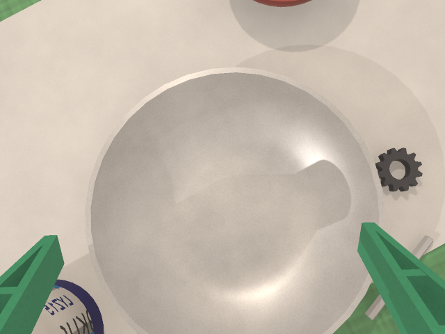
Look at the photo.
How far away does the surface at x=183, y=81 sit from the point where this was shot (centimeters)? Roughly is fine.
approx. 21 cm

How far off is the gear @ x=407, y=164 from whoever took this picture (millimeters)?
approx. 231 mm

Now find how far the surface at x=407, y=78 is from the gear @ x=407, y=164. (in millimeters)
approx. 55 mm

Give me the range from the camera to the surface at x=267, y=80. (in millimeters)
approx. 213 mm

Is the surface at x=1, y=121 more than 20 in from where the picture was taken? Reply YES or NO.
NO

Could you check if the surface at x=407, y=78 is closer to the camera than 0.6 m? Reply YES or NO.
YES

